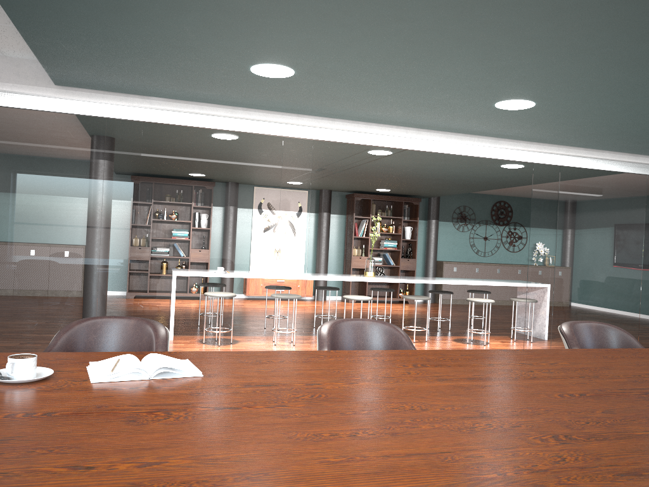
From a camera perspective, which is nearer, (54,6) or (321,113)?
(54,6)

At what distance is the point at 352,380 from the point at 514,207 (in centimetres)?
1090

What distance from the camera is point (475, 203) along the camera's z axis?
1143cm

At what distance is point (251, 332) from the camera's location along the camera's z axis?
4.26 meters

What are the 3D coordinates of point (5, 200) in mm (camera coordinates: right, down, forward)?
(-2138, -287, 3766)

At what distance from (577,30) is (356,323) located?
5.09ft

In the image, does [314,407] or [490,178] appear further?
[490,178]

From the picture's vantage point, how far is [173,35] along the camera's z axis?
267 centimetres

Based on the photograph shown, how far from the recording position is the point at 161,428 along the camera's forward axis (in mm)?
1107

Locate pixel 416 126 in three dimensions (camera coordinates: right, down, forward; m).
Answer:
(0.73, -0.92, 4.43)

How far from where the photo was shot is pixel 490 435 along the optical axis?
1.17 metres

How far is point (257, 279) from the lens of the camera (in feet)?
14.0

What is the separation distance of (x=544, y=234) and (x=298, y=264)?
2271mm

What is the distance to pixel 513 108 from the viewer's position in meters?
3.64

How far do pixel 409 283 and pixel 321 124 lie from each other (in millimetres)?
6853

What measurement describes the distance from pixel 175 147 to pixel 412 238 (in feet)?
23.6

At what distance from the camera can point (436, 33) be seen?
2.48 m

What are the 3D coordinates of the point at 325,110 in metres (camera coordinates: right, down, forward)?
(0.01, -0.96, 4.04)

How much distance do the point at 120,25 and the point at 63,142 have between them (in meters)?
1.57

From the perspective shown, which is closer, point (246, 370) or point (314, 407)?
point (314, 407)

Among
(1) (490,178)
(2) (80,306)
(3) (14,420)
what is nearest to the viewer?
(3) (14,420)

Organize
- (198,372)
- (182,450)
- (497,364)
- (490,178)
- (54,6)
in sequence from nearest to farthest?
(182,450) < (198,372) < (497,364) < (54,6) < (490,178)

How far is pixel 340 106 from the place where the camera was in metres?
3.92
